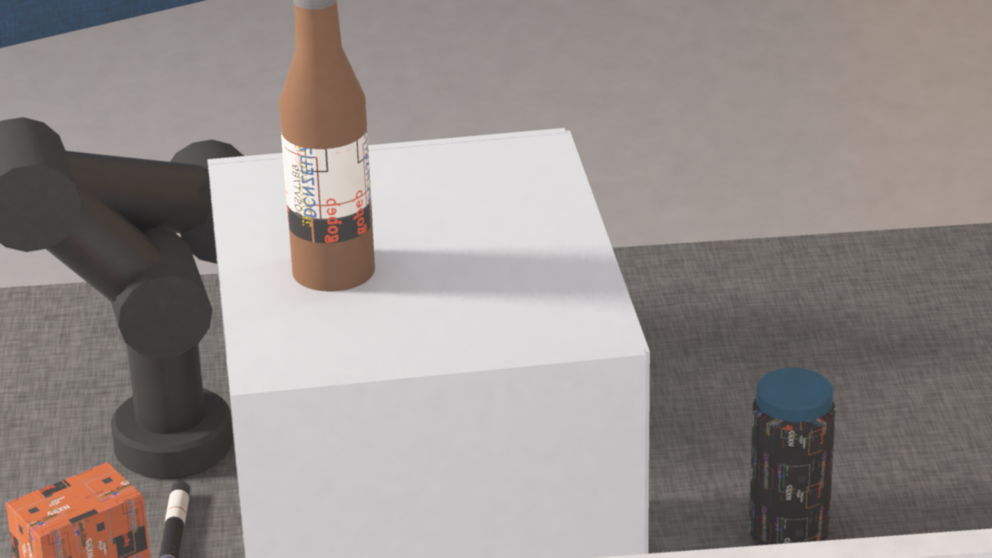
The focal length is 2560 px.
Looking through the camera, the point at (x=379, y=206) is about 1.93 meters away.
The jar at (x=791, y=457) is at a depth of 2.09 meters.
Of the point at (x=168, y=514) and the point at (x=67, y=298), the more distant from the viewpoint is the point at (x=67, y=298).
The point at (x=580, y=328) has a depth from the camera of 1.77 meters.
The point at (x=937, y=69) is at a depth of 4.89 meters.
